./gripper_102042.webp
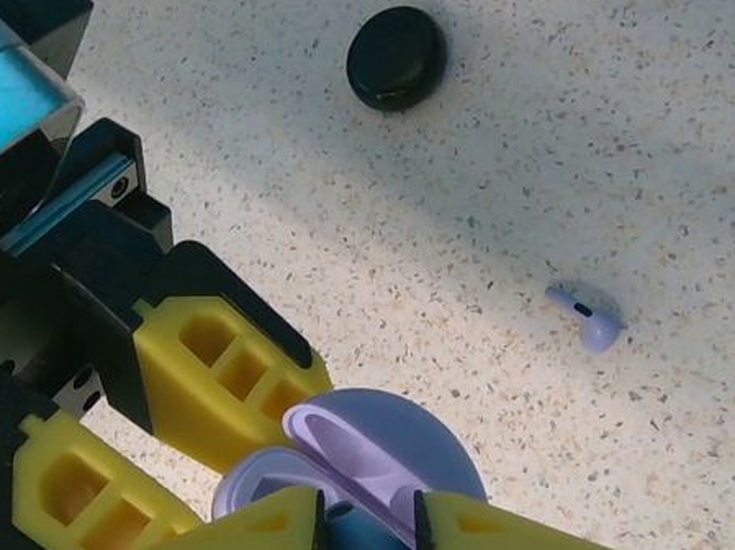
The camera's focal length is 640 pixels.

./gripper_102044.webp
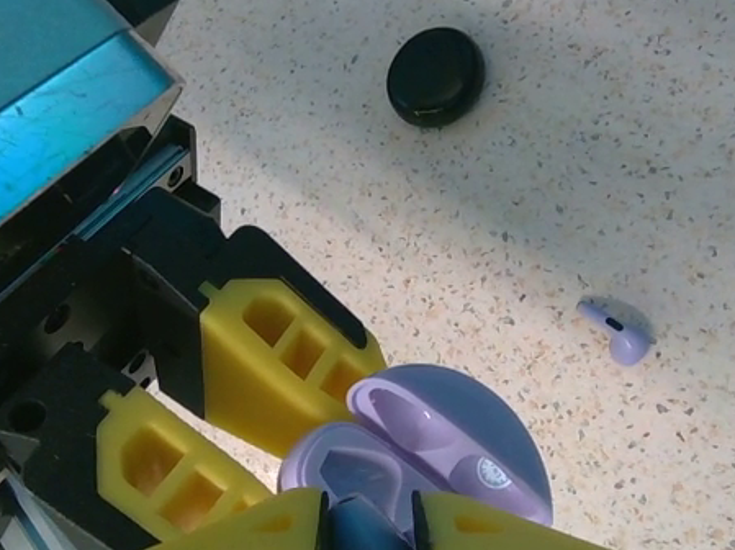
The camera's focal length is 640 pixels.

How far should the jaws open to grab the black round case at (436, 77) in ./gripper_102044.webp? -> 1.9 inches
